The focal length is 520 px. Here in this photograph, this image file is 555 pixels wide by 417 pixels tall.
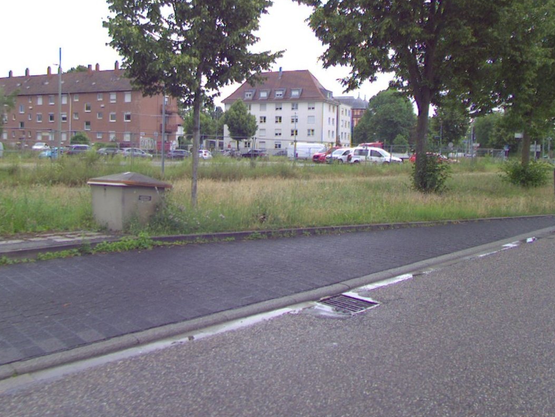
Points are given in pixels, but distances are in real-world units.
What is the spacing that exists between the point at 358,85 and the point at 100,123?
206 ft

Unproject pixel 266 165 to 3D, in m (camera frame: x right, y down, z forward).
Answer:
(-0.57, -2.03, 25.63)

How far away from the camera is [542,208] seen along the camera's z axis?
15038 mm

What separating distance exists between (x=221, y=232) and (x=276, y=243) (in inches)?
35.7

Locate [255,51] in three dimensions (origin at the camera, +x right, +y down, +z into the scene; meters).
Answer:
(-0.52, -3.54, 12.09)

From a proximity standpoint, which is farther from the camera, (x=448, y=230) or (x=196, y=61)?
(x=448, y=230)

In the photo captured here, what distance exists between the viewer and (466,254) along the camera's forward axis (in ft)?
28.8

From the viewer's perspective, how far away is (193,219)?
8.81 meters

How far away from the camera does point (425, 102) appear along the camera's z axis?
17878mm

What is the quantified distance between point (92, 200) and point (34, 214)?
0.99 metres

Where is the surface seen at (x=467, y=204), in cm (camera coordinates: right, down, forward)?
(514, -15, 1508)

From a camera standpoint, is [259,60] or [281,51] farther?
[281,51]

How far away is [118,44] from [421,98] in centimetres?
1144

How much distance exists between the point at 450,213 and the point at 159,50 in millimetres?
7603

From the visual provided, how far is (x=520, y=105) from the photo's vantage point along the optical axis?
21.8m

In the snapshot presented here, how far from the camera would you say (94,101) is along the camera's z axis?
246ft

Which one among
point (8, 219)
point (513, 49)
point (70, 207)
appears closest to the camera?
point (8, 219)

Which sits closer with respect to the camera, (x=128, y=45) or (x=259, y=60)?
(x=128, y=45)

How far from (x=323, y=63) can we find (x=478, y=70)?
288 inches

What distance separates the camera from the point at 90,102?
75.2 meters

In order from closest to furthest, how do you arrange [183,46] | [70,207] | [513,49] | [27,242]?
[27,242] → [70,207] → [183,46] → [513,49]

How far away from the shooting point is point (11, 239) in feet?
23.3

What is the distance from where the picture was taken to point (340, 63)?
15731 mm
